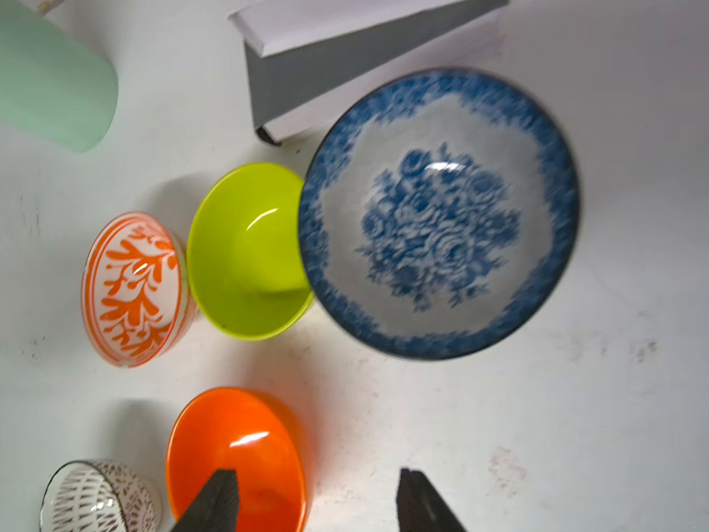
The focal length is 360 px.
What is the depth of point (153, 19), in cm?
37.0
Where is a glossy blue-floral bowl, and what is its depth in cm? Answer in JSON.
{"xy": [440, 211], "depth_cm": 19.5}
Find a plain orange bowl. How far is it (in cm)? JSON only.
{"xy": [235, 430], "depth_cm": 26.9}
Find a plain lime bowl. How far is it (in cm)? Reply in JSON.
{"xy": [246, 270], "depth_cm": 28.3}
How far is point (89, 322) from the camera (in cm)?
29.5
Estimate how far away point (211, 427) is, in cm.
25.9
